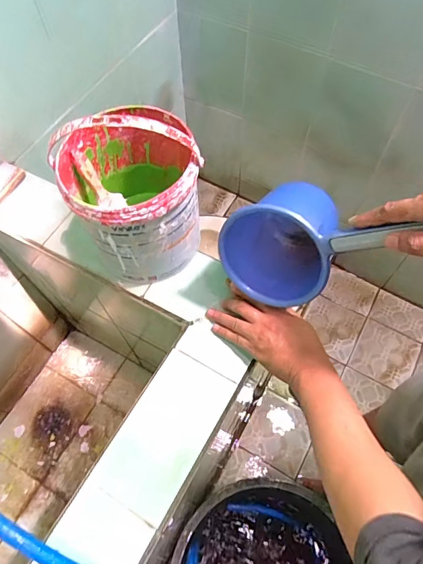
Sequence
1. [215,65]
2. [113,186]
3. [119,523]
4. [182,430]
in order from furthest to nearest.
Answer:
[215,65]
[113,186]
[182,430]
[119,523]

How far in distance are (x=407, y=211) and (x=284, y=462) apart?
42.73 inches

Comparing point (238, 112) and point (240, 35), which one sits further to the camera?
point (238, 112)

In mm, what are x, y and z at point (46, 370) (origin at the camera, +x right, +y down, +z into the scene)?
(-518, 279, 1256)

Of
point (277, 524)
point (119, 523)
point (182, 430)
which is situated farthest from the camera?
point (277, 524)

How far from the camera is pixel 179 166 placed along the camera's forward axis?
24.91 inches

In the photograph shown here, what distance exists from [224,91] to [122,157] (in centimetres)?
66.8

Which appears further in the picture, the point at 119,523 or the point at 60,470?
the point at 60,470

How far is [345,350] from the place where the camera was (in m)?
1.400

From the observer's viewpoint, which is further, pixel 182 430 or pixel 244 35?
pixel 244 35

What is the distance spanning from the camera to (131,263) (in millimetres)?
590

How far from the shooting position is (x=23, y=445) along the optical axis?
1.154m

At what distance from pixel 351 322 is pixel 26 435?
111.7cm

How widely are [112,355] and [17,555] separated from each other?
578 millimetres

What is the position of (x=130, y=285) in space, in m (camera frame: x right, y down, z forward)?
(-0.131, 0.005, 0.642)

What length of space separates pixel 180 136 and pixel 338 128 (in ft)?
2.397

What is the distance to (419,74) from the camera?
88.0 cm

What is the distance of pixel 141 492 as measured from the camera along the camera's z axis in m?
0.513

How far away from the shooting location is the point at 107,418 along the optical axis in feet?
3.885

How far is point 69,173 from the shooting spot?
55.4 cm

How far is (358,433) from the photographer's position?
423mm

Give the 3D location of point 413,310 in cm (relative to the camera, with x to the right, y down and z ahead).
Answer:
(73.7, 10.5, 145.9)

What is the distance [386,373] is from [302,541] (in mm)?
647
